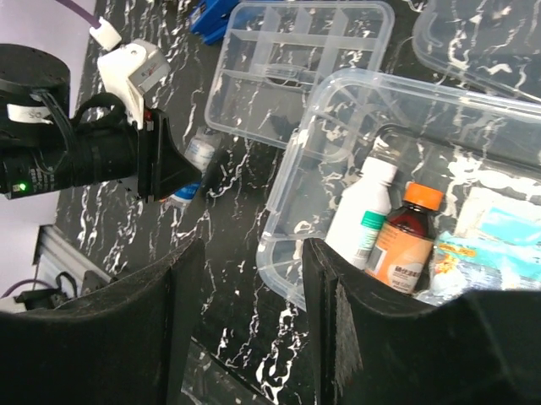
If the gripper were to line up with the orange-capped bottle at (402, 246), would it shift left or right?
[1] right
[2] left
[1] right
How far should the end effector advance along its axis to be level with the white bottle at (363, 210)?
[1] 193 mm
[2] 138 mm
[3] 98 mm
[3] 98 mm
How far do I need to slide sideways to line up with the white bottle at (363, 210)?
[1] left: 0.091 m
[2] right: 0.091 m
[2] right: 0.091 m
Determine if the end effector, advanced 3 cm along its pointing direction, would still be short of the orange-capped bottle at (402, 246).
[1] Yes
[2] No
[1] Yes
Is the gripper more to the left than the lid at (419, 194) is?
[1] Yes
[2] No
[1] Yes
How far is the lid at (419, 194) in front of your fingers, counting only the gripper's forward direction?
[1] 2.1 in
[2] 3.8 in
[2] 3.8 in
